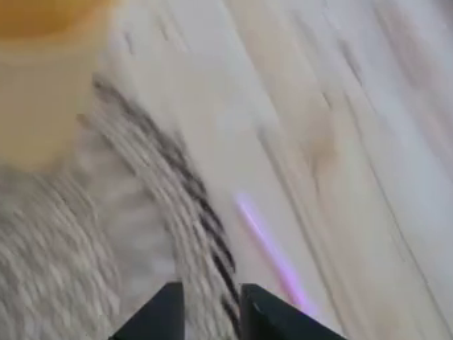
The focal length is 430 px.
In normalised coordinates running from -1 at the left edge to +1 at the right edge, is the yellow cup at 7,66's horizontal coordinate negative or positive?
negative

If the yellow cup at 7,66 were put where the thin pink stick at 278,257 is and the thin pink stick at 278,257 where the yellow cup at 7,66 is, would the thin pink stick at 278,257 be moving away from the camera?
no

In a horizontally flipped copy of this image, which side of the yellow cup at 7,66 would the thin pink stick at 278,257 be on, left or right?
left

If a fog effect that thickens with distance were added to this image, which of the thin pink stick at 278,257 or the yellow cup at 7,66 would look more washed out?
the thin pink stick

